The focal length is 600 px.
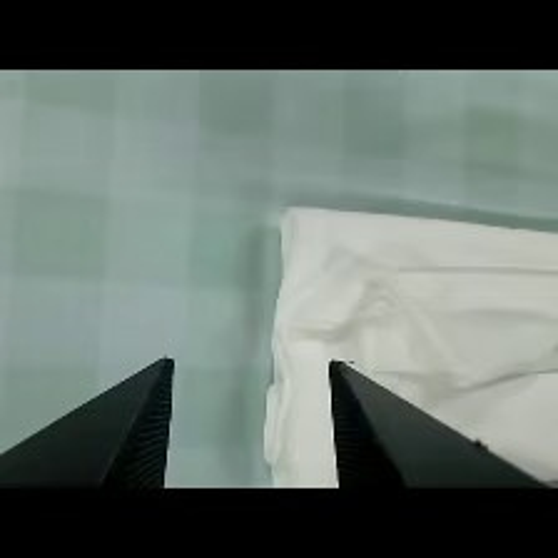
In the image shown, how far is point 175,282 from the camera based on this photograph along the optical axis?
0.943 feet

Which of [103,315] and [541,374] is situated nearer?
[103,315]

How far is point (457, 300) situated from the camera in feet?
1.10

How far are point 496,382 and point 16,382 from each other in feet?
0.84

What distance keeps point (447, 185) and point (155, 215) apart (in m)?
0.17

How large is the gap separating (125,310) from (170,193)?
6.0 cm

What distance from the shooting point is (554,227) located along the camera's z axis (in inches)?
14.33

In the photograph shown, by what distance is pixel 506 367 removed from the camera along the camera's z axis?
34.7 centimetres

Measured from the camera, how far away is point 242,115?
29.8 cm

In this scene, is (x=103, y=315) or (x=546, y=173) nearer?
(x=103, y=315)

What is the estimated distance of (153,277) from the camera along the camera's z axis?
0.28 metres

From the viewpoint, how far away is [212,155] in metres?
0.29

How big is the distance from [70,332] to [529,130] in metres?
0.29

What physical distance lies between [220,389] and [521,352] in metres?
0.18

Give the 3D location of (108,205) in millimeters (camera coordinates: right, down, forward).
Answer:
(-70, -38, 277)

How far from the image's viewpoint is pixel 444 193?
1.113 feet

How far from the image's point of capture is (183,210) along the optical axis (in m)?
0.29

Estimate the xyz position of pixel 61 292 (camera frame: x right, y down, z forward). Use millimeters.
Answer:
(-89, 2, 269)

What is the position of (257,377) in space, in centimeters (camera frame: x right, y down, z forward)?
(-0.1, 4.4, 29.7)

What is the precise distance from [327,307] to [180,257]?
7.9cm
